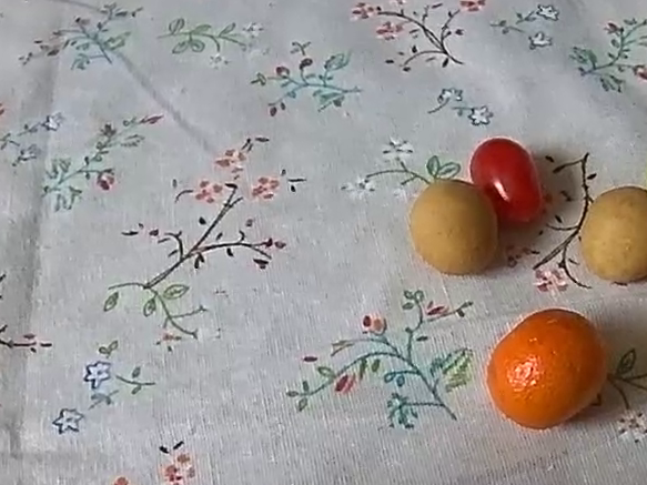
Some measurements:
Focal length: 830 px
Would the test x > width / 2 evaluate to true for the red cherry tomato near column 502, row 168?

yes

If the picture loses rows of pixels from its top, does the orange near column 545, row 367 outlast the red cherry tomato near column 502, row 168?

yes

